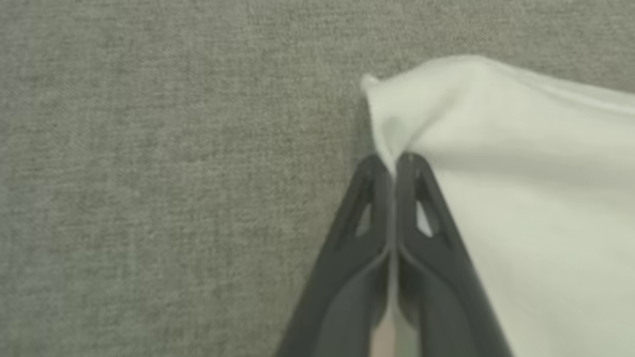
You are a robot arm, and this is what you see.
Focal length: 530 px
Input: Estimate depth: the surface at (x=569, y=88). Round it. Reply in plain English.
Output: From where the picture was taken, the surface at (x=569, y=88) is about 13 cm away.
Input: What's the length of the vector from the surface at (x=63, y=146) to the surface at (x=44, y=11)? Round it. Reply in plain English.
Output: As the crow flies, the surface at (x=63, y=146) to the surface at (x=44, y=11) is 5 cm.
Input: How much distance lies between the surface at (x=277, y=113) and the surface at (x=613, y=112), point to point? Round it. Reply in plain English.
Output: The surface at (x=277, y=113) and the surface at (x=613, y=112) sit about 9 cm from each other.
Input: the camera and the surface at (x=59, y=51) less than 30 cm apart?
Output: yes
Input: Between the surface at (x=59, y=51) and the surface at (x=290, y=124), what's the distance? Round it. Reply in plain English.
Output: The straight-line distance between the surface at (x=59, y=51) and the surface at (x=290, y=124) is 7 cm.
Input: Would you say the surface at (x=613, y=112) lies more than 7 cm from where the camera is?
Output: yes
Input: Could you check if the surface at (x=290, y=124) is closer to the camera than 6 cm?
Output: no
